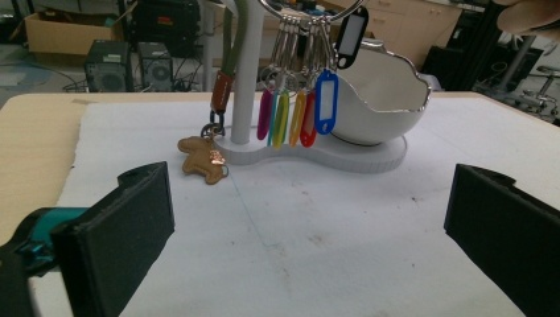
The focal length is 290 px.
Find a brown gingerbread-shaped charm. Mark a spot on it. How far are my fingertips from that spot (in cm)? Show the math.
Where the fingertips would meet: pixel (304, 177), depth ≈ 11.4 cm
Brown gingerbread-shaped charm: pixel (205, 161), depth ≈ 26.9 cm
Forward = object depth - fingertip depth = 26.9 - 11.4 = 15.5 cm
Right of the fingertips ≈ -8.0 cm
Down from the fingertips ≈ -0.4 cm
Straight-line distance = sqrt(forward^2 + right^2 + down^2) = sqrt(15.5^2 + (-8.0)^2 + (-0.4)^2) = 17.4 cm
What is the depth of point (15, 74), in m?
1.812
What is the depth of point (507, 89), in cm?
321.0
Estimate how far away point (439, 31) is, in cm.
277.8
